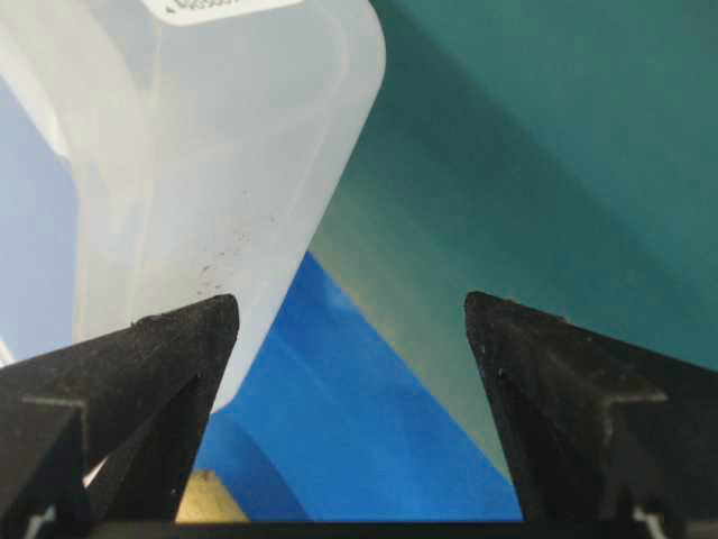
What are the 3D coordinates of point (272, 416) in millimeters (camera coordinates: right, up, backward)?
(-38, -63, -338)

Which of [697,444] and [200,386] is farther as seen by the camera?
[200,386]

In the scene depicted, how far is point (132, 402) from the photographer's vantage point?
10.3 centimetres

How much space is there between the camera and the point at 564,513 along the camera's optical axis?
0.375 ft

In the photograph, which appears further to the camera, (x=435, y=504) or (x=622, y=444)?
(x=435, y=504)

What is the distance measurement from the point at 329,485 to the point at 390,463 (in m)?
0.030

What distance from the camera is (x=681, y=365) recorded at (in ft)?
0.332

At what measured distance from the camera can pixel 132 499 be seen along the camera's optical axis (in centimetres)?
11.7

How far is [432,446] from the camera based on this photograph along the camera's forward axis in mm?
339

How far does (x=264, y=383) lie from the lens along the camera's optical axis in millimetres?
345

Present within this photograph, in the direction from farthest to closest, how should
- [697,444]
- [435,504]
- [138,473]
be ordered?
[435,504] → [138,473] → [697,444]

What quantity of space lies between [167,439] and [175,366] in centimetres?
1.5

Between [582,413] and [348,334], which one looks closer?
[582,413]

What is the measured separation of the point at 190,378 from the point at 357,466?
213mm

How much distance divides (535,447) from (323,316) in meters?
0.247

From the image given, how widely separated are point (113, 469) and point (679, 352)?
0.834 feet

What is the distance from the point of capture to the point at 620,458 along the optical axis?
0.279ft

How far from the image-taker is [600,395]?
9.1 cm

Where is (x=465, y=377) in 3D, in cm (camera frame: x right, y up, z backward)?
(5.3, -4.7, -35.0)

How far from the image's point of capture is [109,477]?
119 millimetres

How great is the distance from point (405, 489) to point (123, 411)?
24.6 centimetres

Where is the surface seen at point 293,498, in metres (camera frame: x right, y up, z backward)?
(-0.027, -0.096, -0.321)

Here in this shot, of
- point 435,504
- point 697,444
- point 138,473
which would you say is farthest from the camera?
point 435,504
